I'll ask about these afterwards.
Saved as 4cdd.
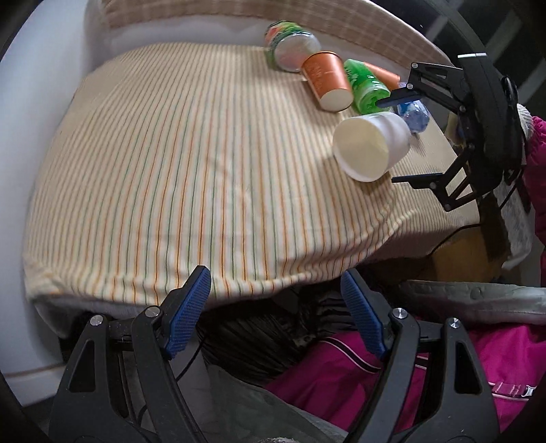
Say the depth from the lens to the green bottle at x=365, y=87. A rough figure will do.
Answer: About 261 millimetres.
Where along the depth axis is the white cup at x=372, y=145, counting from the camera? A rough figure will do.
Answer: Maybe 186 millimetres.
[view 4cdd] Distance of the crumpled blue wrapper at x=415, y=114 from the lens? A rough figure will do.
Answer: It's about 294 millimetres away.
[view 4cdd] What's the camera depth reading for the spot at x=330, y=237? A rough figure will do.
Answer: I'd say 198 millimetres.
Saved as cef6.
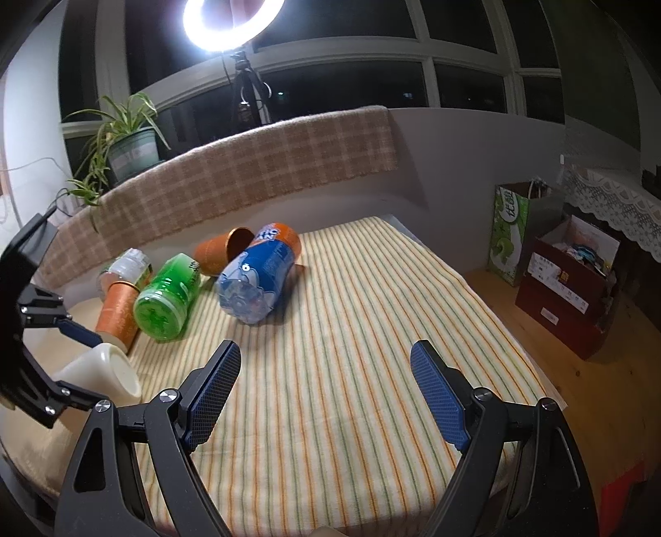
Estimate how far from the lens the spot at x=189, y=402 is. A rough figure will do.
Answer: 68 millimetres.
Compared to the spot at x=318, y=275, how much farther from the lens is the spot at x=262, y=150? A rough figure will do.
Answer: Around 66 millimetres, I think.
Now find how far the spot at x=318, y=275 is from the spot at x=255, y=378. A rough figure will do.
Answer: Close to 154 millimetres.
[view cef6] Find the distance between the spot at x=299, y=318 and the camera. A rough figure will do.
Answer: The camera is 256 millimetres from the spot at x=299, y=318.
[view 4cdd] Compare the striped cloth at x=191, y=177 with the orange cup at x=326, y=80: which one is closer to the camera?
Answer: The nearer one is the striped cloth.
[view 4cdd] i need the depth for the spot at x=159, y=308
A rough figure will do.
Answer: Roughly 71 millimetres.
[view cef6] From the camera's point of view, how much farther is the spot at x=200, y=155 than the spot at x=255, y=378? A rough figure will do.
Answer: 160 millimetres, approximately.
